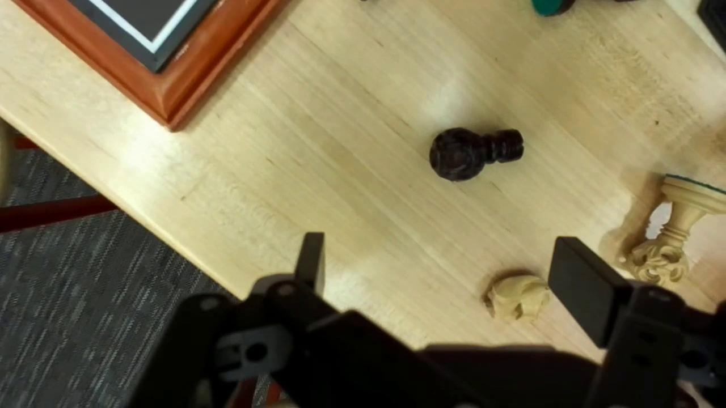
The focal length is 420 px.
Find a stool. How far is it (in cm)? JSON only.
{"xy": [29, 216], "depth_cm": 71.2}
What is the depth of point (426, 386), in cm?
7.3
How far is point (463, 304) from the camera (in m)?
0.235
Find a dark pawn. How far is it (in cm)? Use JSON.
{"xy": [462, 149], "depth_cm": 19.6}
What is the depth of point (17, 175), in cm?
112.2
